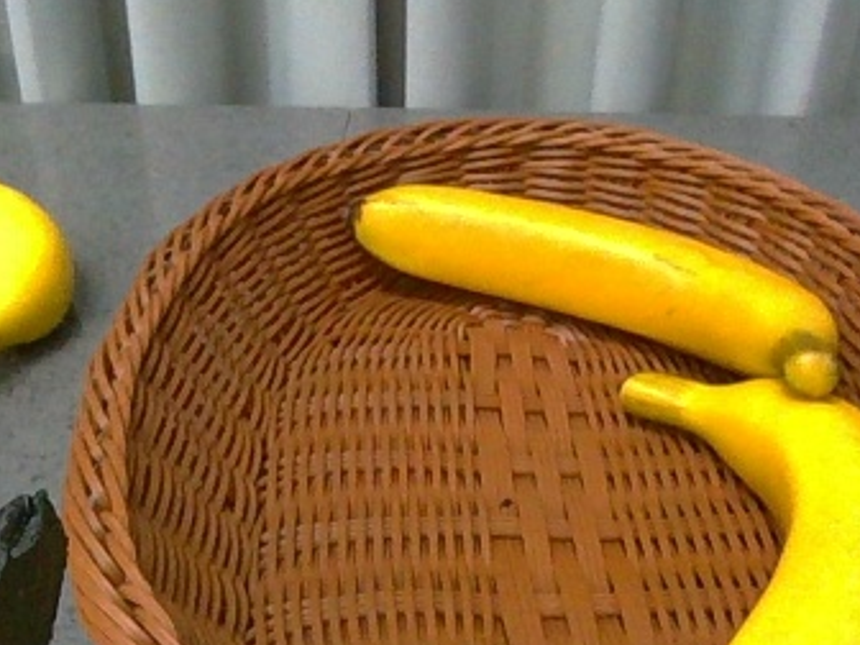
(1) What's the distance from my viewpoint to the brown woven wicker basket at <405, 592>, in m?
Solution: Close to 0.285 meters.
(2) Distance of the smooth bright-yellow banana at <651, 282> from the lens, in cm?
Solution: That's 36.5 centimeters.
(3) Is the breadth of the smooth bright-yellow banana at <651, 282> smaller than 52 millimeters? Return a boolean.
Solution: true
